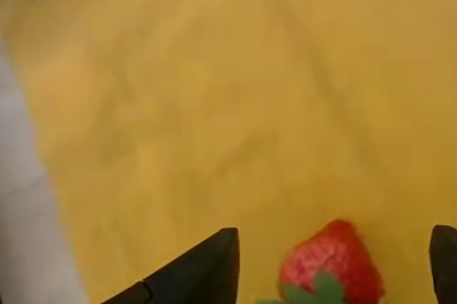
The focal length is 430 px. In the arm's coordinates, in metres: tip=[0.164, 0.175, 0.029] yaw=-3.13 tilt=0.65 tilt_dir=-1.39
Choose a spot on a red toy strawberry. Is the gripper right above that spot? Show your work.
Red toy strawberry: at (331, 280)
Where the gripper would land: (330, 262)
Error right in the picture ≈ 0.000 m
Error up in the picture ≈ -0.005 m
Picture right, in the arm's axes = (cos(yaw), sin(yaw)) = (cos(-3.13), sin(-3.13)) = (-1.000, -0.012)
Picture up, in the arm's axes = (-sin(yaw), cos(yaw)) = (0.012, -1.000)
Move = error right · picture right + error up · picture up = 0.000 · (-1.000, -0.012) + (-0.005) · (0.012, -1.000) = (0.000, 0.005) m
Target = tip + move = (0.164, 0.175) + (0.000, 0.005) = (0.164, 0.180) m
Length of the move = √(0.000² + 0.005²) = 0.005 m
Lined up (within 0.02 m)? 0.005 < 0.02, so yes
